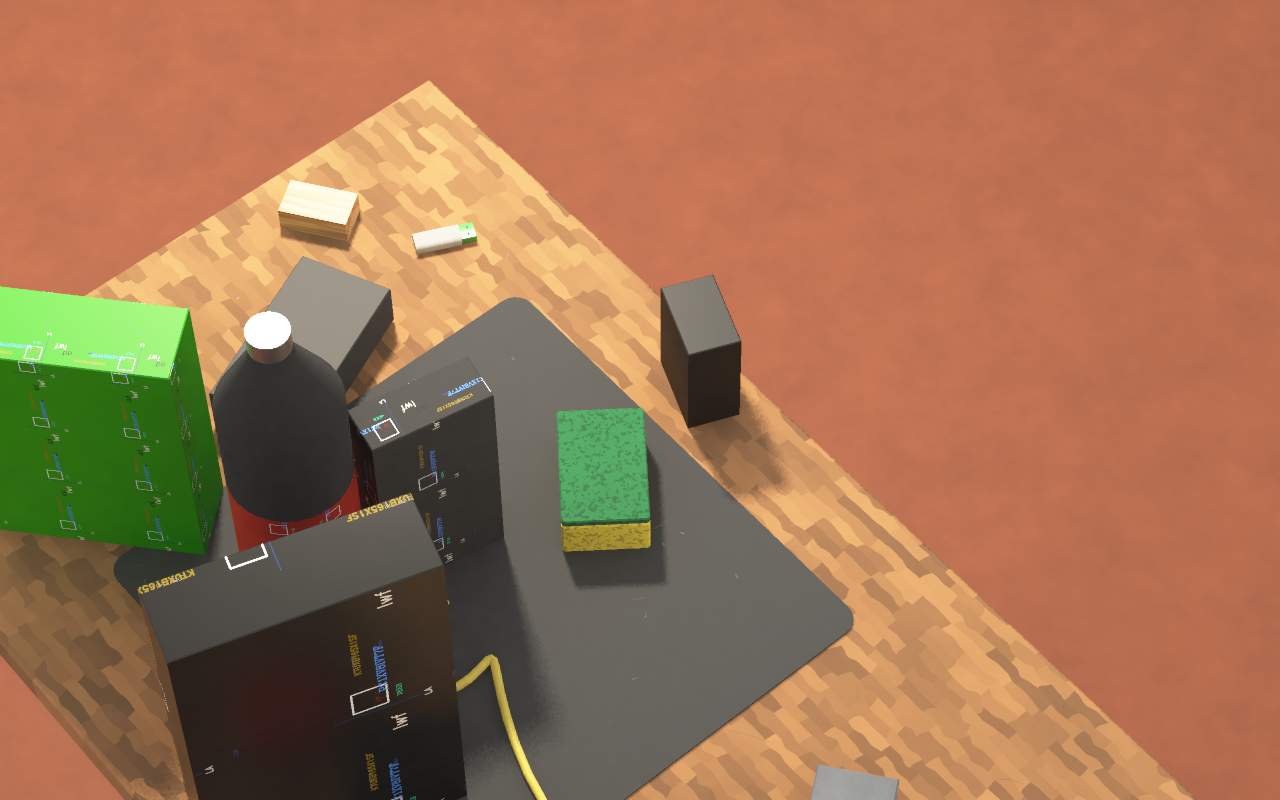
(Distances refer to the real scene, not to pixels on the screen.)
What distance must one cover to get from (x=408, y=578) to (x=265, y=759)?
7.28 inches

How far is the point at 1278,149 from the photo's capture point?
3.493 metres

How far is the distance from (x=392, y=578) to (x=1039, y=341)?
4.582 feet

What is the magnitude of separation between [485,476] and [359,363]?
20.0 centimetres

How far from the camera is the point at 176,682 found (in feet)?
6.775

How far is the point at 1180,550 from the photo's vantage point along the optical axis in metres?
3.208

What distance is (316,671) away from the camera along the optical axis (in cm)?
212.0

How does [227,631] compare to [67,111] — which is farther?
[67,111]

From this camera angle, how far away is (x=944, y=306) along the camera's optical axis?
3378 mm

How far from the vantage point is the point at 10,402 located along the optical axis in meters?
2.313

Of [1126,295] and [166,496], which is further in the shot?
[1126,295]

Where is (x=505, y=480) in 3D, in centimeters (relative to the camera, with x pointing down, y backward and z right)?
(5.9, -247.4, -9.8)

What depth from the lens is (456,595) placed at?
2.417 m

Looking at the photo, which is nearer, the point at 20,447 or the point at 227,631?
the point at 227,631

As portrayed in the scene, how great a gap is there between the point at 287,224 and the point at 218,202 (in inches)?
34.28

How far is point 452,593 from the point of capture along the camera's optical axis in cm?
241.8

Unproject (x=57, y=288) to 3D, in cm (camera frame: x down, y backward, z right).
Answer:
(-11.2, -339.9, -58.5)
